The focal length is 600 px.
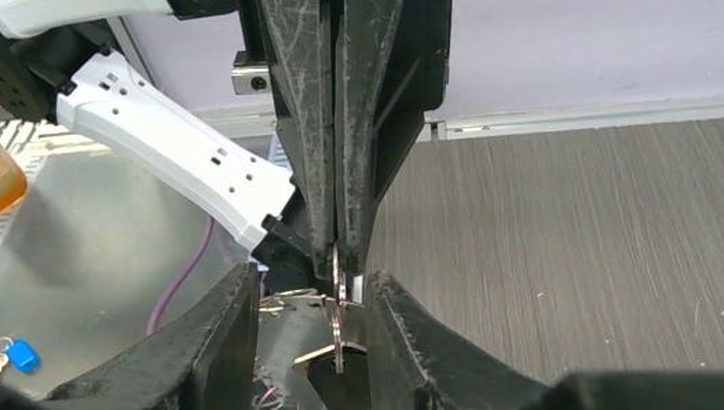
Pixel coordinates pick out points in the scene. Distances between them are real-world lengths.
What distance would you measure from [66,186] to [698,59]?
0.813m

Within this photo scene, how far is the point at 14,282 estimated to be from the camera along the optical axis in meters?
0.674

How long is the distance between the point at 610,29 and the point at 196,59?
506mm

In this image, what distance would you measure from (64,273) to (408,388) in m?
0.694

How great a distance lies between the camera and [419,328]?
0.101 meters

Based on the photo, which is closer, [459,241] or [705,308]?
[705,308]

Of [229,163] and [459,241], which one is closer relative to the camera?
[229,163]

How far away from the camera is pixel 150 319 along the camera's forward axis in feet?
2.009

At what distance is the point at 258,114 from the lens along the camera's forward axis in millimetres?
810

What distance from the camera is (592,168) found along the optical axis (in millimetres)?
662

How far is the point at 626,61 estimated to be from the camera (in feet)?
2.432

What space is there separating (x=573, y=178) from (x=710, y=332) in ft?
0.670

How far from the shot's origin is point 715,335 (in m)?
0.521

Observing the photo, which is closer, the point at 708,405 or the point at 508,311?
the point at 708,405

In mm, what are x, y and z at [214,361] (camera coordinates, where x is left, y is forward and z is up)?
(22, 87, -23)

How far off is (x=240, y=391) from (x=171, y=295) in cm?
55.5

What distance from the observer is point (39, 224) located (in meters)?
0.733

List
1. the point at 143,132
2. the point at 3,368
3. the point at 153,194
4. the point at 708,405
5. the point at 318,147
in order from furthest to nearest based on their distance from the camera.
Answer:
1. the point at 153,194
2. the point at 3,368
3. the point at 143,132
4. the point at 318,147
5. the point at 708,405

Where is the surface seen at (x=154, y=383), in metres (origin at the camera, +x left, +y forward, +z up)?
(0.027, 0.075, -0.023)

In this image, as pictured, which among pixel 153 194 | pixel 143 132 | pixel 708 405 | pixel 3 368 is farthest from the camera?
pixel 153 194

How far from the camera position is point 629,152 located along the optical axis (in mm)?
670

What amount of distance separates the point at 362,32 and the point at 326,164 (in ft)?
0.117

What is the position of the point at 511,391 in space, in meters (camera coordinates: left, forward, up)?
(-0.018, 0.075, -0.023)
